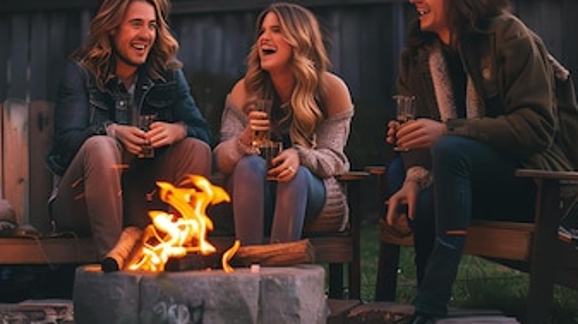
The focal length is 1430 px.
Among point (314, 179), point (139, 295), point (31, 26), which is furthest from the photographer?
point (31, 26)

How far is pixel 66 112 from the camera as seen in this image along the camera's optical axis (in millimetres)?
6149

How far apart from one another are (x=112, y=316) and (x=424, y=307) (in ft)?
4.19

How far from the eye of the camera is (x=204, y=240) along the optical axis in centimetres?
524

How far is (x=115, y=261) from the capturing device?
491 centimetres

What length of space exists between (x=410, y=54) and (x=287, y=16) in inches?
21.9

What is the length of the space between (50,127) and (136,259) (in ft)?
6.48

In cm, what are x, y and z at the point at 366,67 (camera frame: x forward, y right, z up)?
(1213, 65, 80)

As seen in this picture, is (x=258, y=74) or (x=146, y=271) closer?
(x=146, y=271)

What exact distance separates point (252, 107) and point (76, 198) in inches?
35.6

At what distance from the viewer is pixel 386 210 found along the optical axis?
6256 millimetres

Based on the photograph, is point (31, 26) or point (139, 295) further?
point (31, 26)

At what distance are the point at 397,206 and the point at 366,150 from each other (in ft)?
18.0

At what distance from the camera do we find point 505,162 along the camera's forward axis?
5.71 meters

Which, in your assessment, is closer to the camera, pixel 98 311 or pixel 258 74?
pixel 98 311

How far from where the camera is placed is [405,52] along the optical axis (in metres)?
6.20

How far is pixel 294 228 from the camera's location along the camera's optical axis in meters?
5.78

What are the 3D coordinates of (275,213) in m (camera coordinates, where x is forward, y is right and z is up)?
(5.80, -0.06, -0.21)

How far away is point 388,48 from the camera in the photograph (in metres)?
12.0

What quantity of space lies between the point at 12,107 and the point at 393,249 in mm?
1935

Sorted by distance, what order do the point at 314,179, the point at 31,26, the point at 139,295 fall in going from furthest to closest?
the point at 31,26
the point at 314,179
the point at 139,295

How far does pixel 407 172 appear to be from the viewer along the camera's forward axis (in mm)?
6167

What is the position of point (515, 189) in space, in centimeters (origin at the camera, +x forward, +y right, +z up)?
(584, 92, -11)
